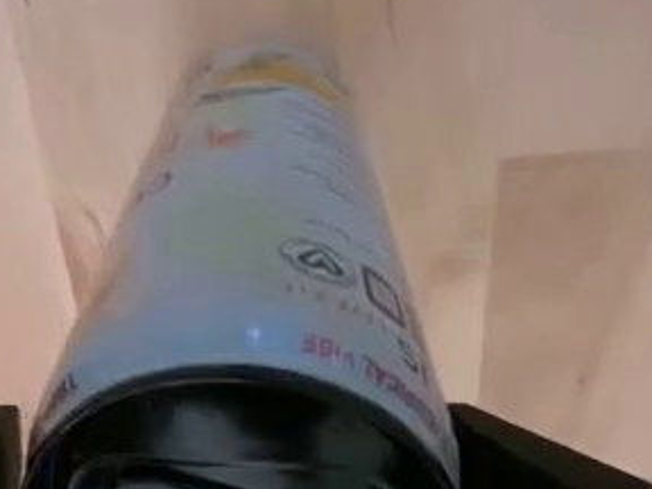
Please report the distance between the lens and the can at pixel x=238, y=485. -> 3.5 in
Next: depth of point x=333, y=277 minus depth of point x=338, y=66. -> -4.4 in
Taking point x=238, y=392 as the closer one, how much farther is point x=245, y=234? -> 1.0 in
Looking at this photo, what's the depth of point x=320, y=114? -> 6.8 in
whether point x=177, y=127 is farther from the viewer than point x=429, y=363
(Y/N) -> Y
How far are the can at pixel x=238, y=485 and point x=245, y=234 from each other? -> 1.5 in
